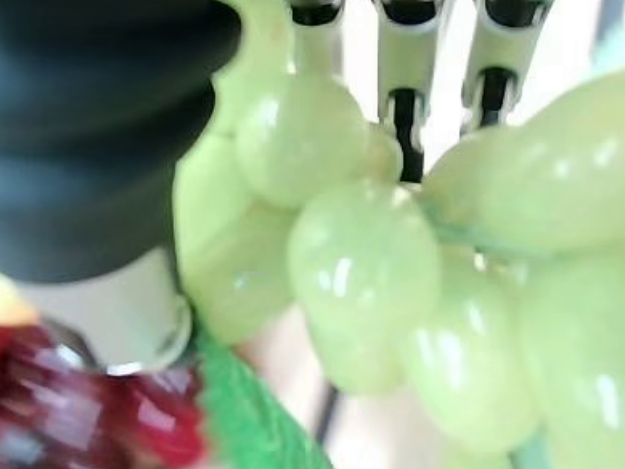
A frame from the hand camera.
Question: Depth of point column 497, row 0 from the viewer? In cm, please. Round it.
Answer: ~11 cm

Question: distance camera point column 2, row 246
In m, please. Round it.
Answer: ~0.06 m

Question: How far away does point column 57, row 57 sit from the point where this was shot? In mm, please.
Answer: ~46 mm

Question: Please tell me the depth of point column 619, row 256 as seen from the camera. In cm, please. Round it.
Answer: ~9 cm

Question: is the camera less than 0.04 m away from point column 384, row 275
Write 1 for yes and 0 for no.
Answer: 0

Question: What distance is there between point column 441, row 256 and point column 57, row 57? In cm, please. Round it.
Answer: ~8 cm

